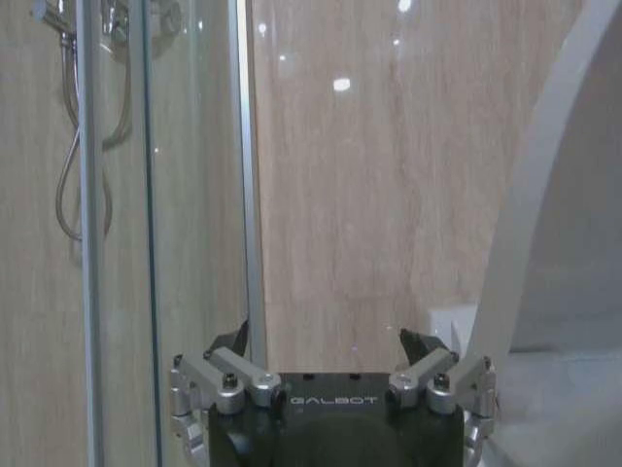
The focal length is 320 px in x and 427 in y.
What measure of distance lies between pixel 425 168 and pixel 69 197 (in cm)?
94.6

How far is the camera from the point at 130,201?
1.393ft

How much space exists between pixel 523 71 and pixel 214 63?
71.6 cm

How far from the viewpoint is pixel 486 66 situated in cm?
74.9

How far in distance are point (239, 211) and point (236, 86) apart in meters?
0.238

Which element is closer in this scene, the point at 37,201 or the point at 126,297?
the point at 126,297

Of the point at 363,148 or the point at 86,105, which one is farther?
the point at 363,148

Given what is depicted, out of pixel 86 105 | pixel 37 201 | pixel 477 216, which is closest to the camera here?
pixel 86 105

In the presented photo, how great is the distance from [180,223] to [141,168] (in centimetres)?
10.0

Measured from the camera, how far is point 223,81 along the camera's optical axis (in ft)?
2.431

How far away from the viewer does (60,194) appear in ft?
2.795

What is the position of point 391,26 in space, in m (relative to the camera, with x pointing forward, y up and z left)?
(0.793, 0.405, -0.195)

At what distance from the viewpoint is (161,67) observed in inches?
18.96

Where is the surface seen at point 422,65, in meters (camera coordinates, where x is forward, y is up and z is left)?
(0.773, 0.323, -0.266)

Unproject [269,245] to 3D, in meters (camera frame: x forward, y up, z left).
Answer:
(0.810, -0.011, 0.115)

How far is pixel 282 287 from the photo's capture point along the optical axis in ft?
2.615

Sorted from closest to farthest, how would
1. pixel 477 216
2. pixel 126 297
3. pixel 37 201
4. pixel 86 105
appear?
pixel 86 105, pixel 126 297, pixel 477 216, pixel 37 201

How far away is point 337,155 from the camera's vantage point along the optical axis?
0.793 m

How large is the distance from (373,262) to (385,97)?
309 mm

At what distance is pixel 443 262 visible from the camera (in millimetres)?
740

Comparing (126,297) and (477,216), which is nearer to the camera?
(126,297)

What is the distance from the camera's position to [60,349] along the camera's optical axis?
2.773 ft

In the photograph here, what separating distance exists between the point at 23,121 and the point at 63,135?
0.408 feet
